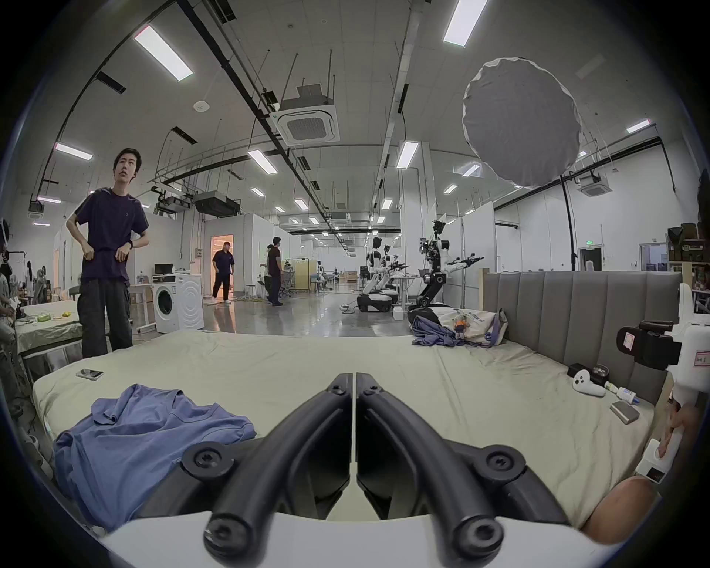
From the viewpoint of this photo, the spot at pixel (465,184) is 21.9 ft away.
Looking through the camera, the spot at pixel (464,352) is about 2.7 ft away.
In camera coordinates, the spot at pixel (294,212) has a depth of 25.4 ft.
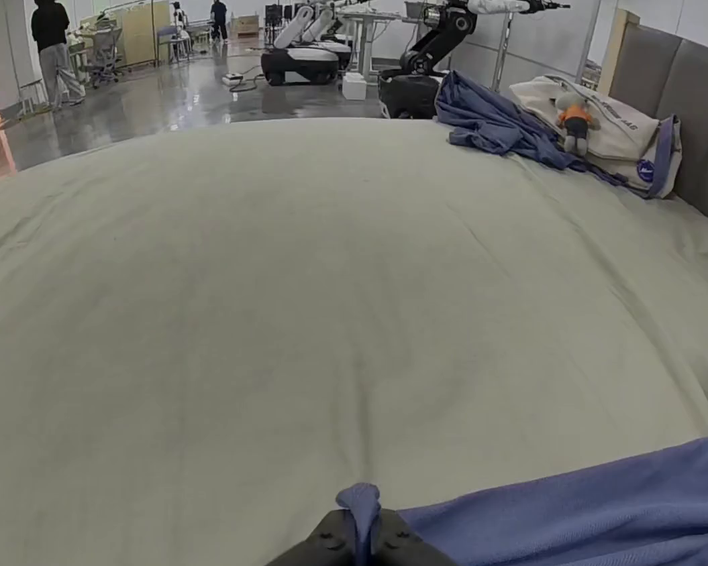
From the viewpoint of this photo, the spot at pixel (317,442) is 0.6 ft away.
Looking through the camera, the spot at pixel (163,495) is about 0.5 ft away.
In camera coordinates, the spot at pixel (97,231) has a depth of 1.1 ft.
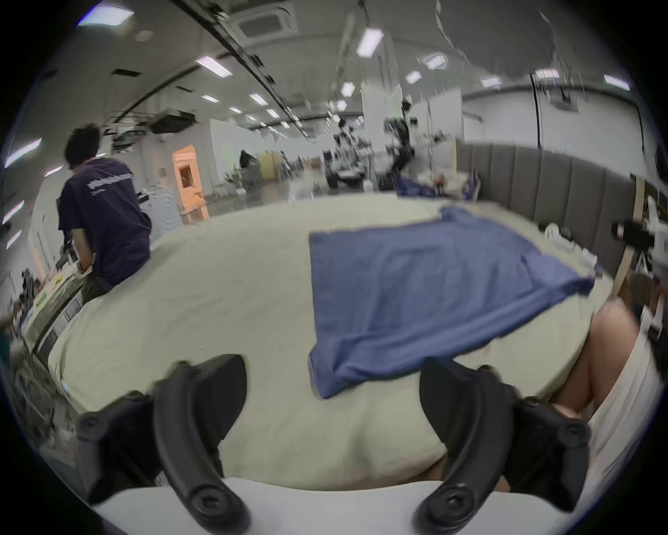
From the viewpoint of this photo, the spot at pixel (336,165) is 12.9 ft away.
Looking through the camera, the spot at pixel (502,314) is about 0.7 ft away.
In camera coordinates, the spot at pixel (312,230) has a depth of 1.8 ft.
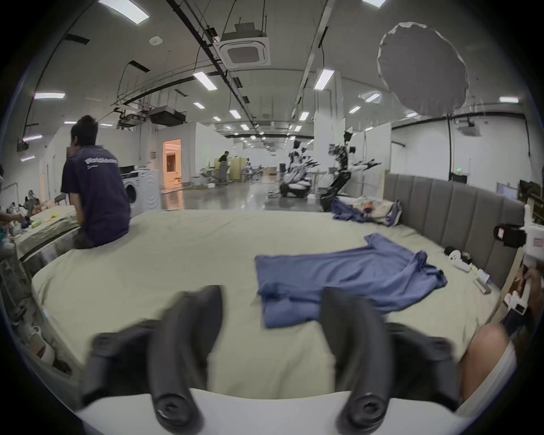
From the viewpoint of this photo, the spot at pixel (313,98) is 18.1 ft away.
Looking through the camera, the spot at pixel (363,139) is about 9.8 ft away.
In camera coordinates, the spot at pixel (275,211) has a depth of 3.7 ft.
